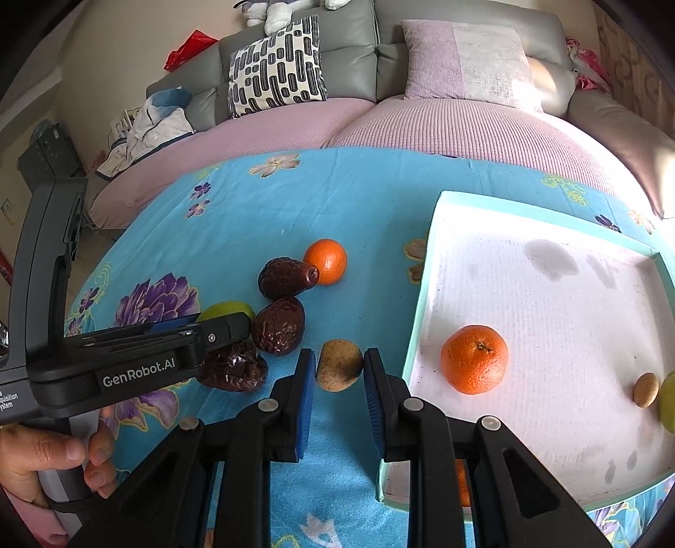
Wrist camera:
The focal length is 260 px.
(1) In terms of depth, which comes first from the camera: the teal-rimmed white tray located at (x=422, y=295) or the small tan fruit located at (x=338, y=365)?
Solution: The small tan fruit
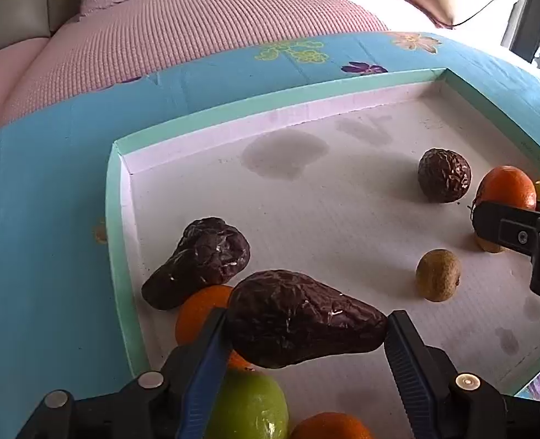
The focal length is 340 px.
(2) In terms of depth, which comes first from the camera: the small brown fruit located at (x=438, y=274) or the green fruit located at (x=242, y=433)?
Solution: The green fruit
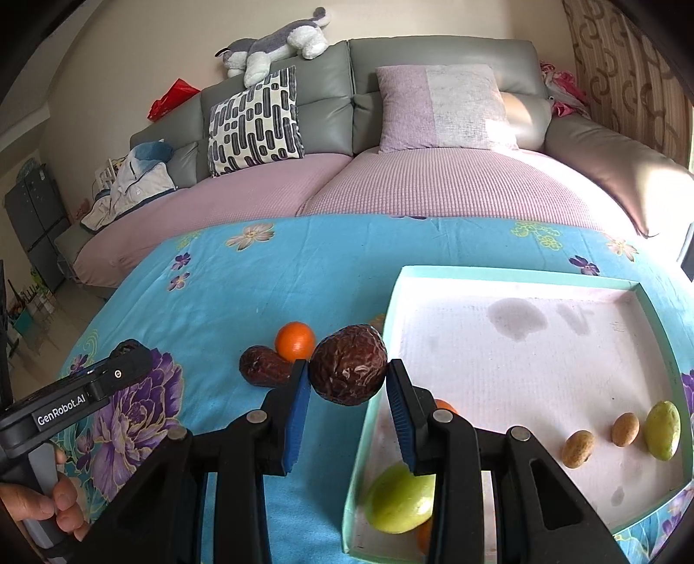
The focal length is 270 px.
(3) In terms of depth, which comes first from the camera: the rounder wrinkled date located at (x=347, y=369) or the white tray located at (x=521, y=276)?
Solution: The rounder wrinkled date
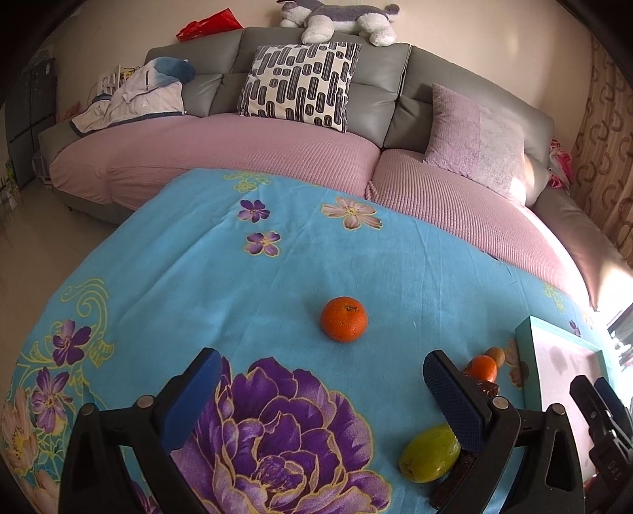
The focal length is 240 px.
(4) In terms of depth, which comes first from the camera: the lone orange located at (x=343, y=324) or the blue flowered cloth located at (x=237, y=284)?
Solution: The lone orange
